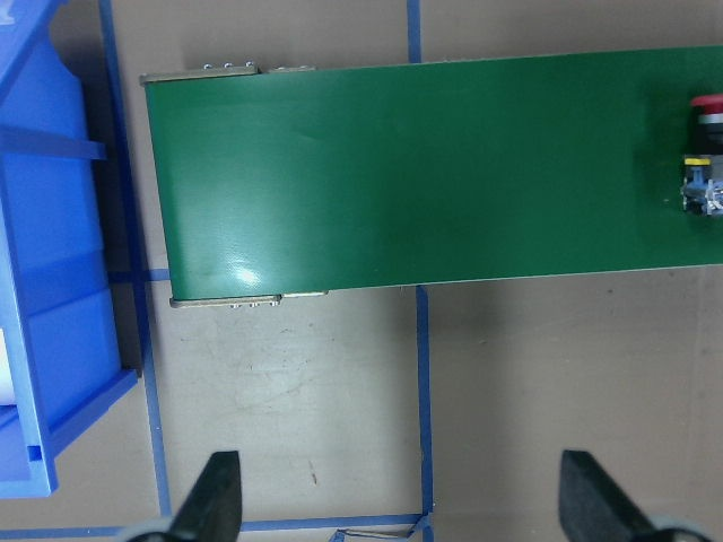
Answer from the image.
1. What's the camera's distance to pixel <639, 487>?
47.7 cm
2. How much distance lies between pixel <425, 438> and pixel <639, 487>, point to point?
20.3 cm
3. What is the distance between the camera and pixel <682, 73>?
35.1 cm
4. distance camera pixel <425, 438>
46.8 cm
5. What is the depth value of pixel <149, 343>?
45.2 cm
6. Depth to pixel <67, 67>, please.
41.3 cm
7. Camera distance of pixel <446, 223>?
36.6 cm
